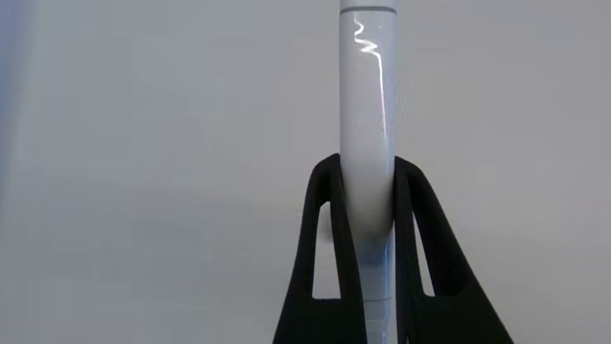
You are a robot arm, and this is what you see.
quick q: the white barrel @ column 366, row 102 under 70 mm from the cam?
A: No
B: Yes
A: No
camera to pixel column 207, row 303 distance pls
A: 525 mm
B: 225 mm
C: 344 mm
C: 344 mm
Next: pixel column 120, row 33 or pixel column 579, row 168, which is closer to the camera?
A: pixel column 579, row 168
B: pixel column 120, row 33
A: pixel column 579, row 168
